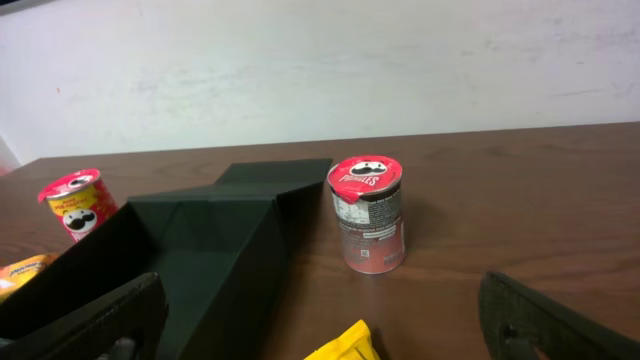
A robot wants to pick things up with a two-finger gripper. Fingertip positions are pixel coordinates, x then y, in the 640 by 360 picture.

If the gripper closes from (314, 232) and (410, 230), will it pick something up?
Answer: No

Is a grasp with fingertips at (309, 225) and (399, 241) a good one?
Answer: No

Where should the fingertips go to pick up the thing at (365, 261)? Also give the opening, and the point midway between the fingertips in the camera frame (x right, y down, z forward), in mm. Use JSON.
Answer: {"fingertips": [[321, 204], [413, 193]], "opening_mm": 89, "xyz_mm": [48, 20, 315]}

